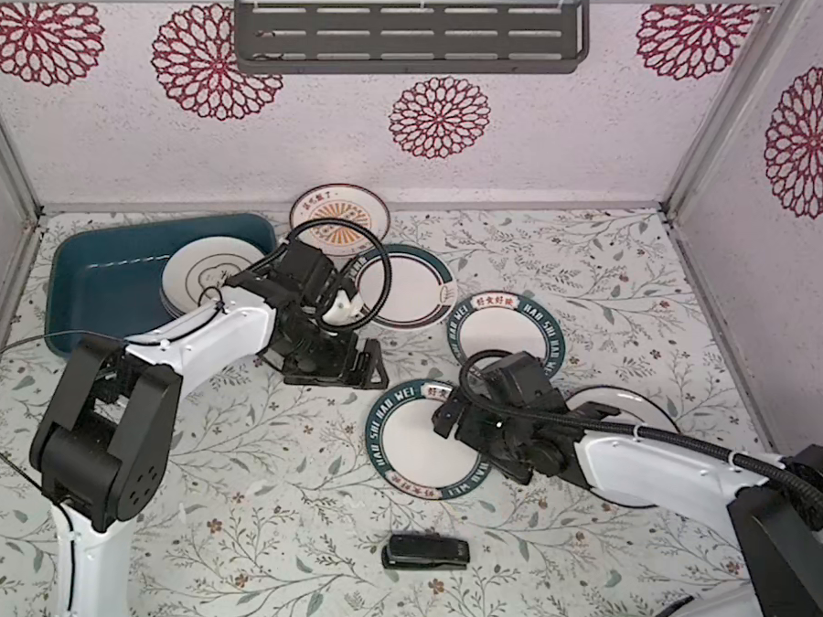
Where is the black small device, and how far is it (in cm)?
(401, 550), 81.8 cm
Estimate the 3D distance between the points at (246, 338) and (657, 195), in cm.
95.7
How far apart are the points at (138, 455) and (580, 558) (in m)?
0.611
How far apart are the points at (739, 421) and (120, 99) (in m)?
1.061
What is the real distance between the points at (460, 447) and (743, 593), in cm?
42.9
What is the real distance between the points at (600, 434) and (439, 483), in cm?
31.2
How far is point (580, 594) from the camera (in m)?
0.824
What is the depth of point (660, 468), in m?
0.561
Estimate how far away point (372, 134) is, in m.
1.183
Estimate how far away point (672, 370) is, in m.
1.028
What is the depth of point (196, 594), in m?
0.823
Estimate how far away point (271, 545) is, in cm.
86.2
